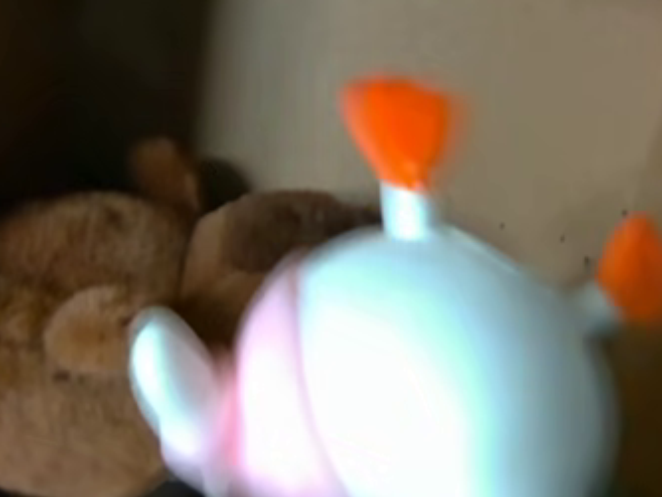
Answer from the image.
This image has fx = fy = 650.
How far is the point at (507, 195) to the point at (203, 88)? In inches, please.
About 4.0 in.
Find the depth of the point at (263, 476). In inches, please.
About 3.4 in.
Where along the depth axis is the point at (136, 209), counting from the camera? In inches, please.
About 6.3 in.
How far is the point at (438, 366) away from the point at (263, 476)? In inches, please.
About 1.1 in.
